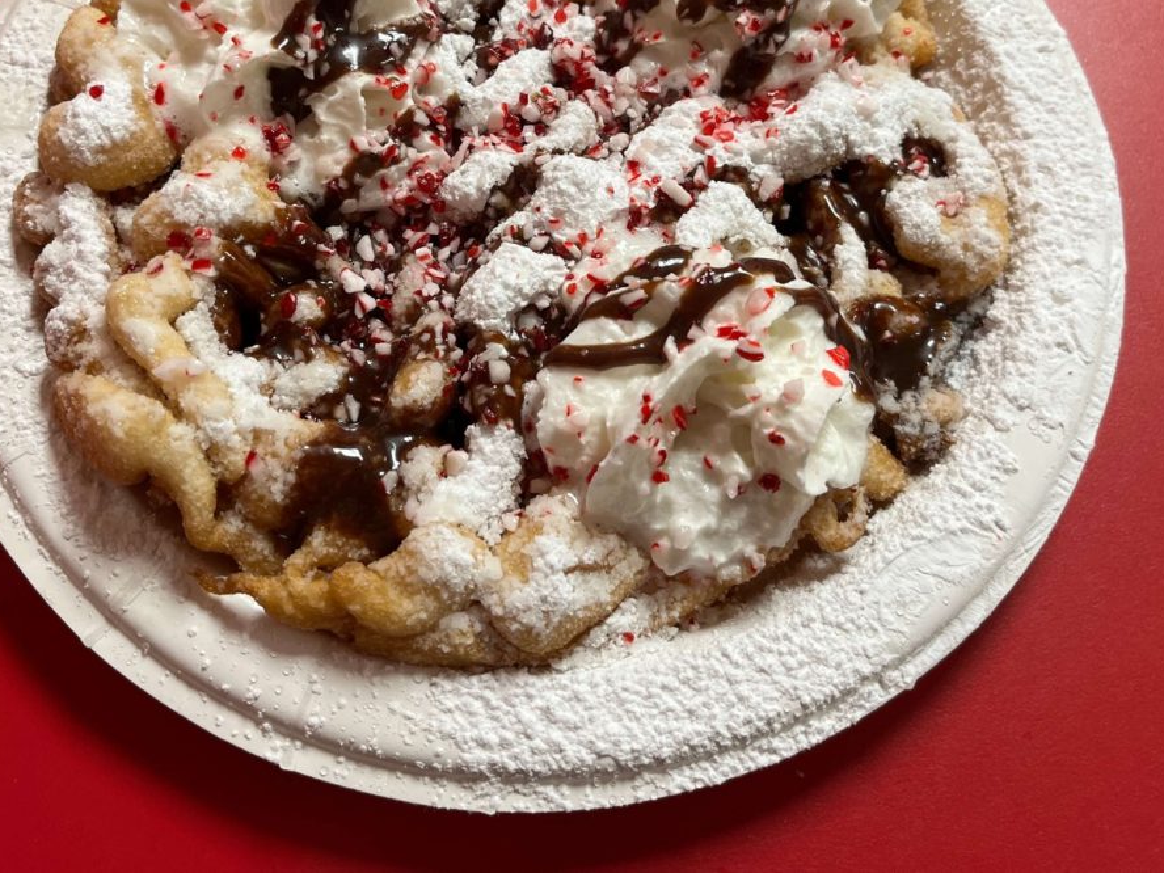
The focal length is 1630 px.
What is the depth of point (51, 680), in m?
0.316
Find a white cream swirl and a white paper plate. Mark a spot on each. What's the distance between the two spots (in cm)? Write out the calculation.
White cream swirl: pixel (707, 426), depth ≈ 29.0 cm
White paper plate: pixel (606, 690), depth ≈ 28.9 cm
Offset in the image plane ≈ 5.0 cm
Depth offset = 29.0 - 28.9 = 0.1 cm
Straight-line distance = √(offset in the image plane² + depth offset²) = √(5.0² + 0.1²) = 5.0 cm
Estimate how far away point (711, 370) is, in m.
0.283
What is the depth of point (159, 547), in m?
0.301
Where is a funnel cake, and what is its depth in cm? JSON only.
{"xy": [510, 226], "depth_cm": 31.0}
